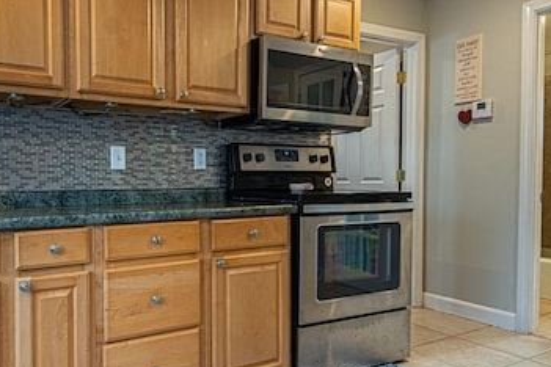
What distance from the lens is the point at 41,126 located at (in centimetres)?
211

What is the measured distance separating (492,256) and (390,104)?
1269mm

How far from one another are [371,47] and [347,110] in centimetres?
134

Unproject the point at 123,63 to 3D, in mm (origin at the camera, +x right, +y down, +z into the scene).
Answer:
(-653, -513, 2042)

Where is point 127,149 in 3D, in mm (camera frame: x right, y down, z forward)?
(-740, -170, 2373)

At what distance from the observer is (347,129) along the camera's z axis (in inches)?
118

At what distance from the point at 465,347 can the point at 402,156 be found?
4.72 feet

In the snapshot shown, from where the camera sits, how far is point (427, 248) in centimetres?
390

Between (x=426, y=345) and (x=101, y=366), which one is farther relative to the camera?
(x=426, y=345)

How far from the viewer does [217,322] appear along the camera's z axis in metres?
2.03

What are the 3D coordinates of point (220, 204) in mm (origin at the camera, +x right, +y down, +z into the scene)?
(-280, 106, 2421)

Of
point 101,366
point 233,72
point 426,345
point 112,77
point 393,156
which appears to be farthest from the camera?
point 393,156

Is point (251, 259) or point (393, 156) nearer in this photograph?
point (251, 259)

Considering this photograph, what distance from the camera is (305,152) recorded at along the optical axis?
117 inches

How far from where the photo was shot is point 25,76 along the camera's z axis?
1787 millimetres

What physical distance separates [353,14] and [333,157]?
0.82 m

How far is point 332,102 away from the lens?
274 centimetres

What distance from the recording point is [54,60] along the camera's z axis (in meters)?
1.86

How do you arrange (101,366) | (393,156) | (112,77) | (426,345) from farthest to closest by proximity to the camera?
(393,156), (426,345), (112,77), (101,366)

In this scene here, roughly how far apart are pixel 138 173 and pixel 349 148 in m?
2.04

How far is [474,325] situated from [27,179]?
2953 mm

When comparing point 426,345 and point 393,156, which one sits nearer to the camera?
point 426,345

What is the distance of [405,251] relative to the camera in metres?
2.72
